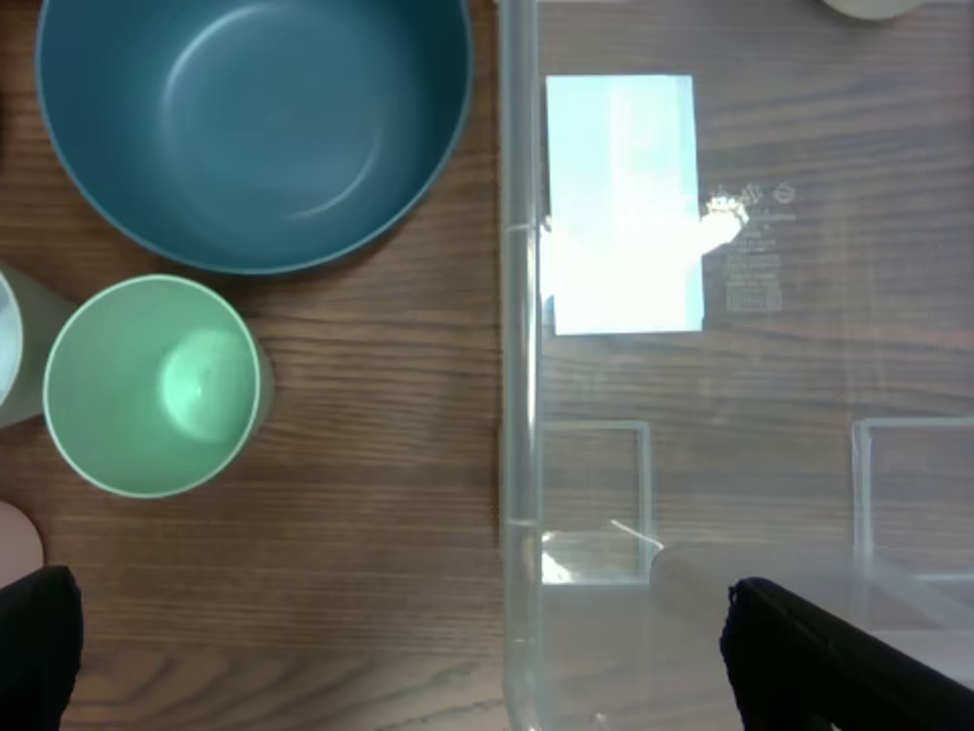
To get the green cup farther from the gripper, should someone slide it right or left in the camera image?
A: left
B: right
A: left
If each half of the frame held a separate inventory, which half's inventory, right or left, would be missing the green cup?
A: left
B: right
B: right
